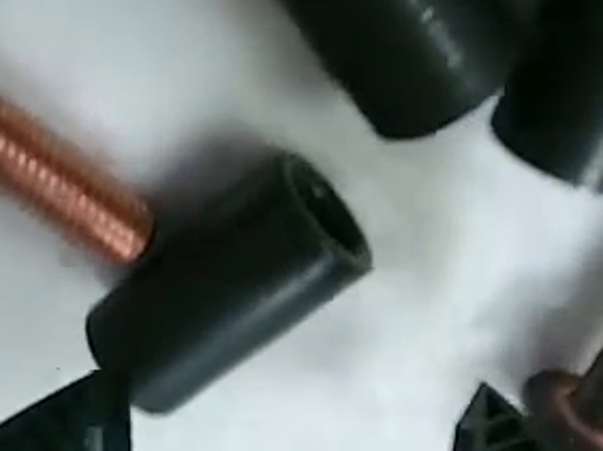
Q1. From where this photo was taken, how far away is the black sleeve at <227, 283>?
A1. about 11.2 cm

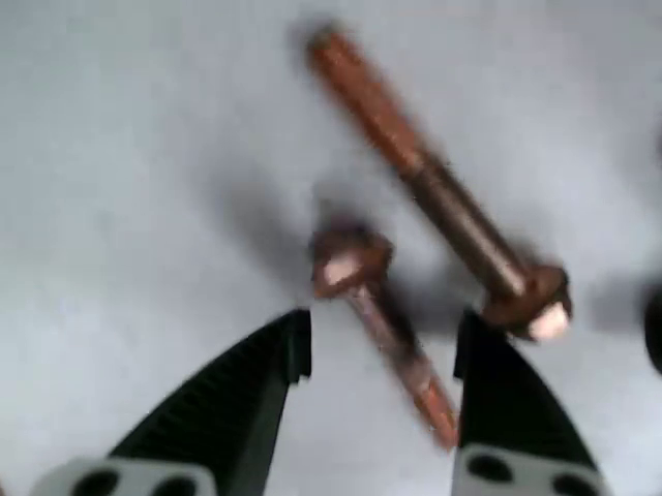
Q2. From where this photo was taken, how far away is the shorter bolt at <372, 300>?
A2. about 11.5 cm

